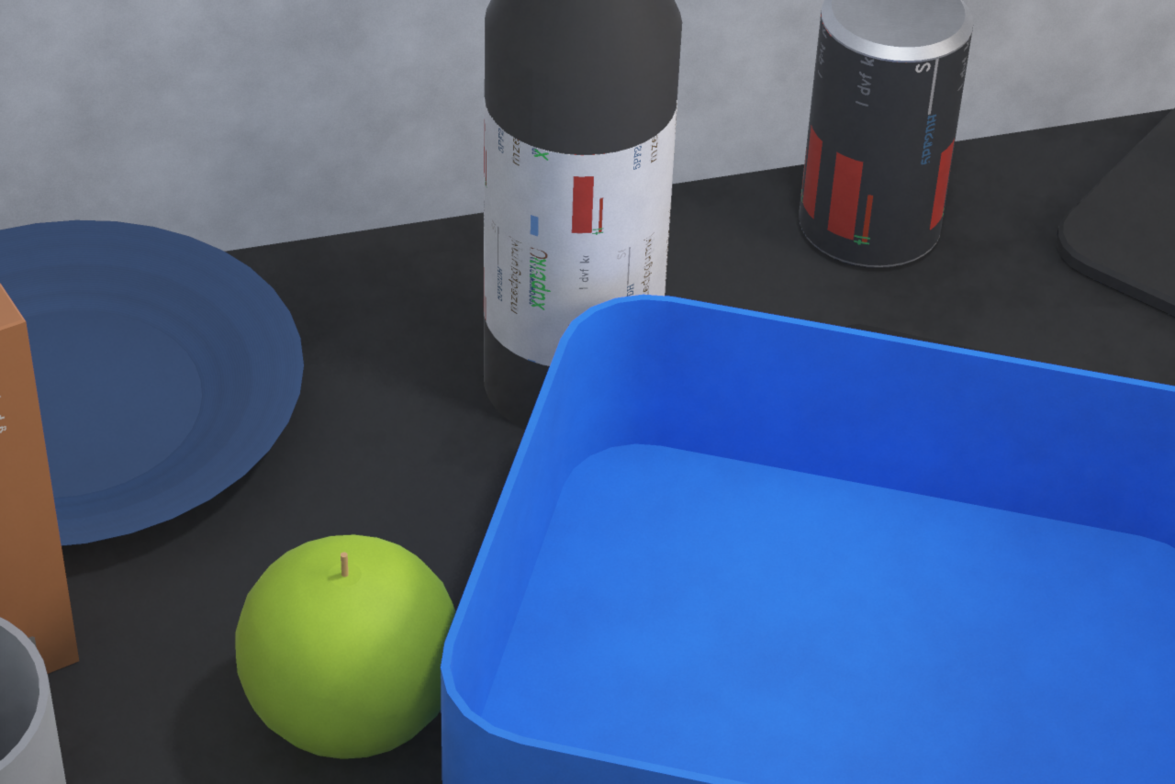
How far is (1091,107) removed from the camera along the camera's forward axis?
5.112ft

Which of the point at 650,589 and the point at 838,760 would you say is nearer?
the point at 838,760

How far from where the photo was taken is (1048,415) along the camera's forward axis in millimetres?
1013

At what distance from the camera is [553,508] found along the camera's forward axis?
1039 mm

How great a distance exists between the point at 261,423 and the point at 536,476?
13.6cm

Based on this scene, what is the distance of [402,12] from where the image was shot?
1.37 metres

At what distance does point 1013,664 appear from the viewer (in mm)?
990

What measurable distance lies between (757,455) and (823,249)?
144mm

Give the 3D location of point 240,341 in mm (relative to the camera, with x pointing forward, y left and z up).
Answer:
(1101, 149, 22)

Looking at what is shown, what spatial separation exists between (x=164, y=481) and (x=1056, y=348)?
394 mm

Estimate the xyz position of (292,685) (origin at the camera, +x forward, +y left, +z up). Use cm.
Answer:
(90.4, 10.4, -10.4)

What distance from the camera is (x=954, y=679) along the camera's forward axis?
98.3cm

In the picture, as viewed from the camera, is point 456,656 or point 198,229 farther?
point 198,229

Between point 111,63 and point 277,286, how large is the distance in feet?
0.85

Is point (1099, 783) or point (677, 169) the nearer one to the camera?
point (1099, 783)

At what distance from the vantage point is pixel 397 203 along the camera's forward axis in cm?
146.0

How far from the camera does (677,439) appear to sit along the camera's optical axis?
3.508 ft

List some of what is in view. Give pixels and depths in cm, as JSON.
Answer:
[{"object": "can", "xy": [883, 127], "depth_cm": 111.1}]
